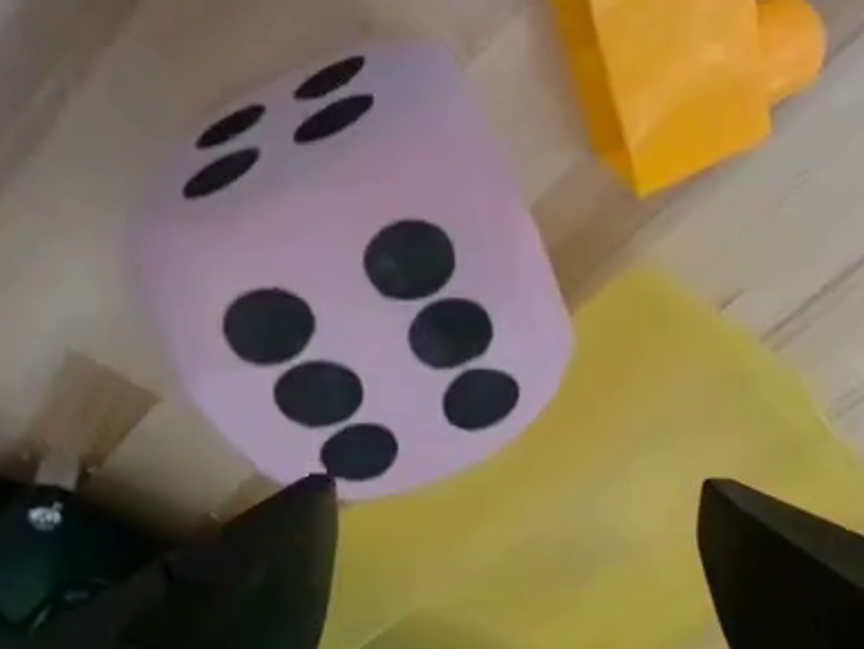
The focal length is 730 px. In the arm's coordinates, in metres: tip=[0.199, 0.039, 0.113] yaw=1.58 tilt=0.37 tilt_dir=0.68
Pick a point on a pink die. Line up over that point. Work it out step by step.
Pink die: pixel (352, 267)
Going straight down, the gripper lands at: (448, 331)
Error right in the picture ≈ -0.018 m
Error up in the picture ≈ 0.017 m
Picture right, in the arm's axes = (cos(yaw), sin(yaw)) = (cos(1.58), sin(1.58)) = (-0.009, 1.000)
Picture up, in the arm's axes = (-sin(yaw), cos(yaw)) = (-1.000, -0.009)
Move = error right × picture right + error up × picture up = -0.018 × (-0.009, 1.000) + 0.017 × (-1.000, -0.009) = (-0.017, -0.018) m
New position = tip + move = (0.199, 0.039) + (-0.017, -0.018) = (0.182, 0.021) m
Distance to move = √((-0.017)² + (-0.018)²) = 0.025 m
Lined up to begin with (within 0.02 m)? 0.025 ≥ 0.02, so no
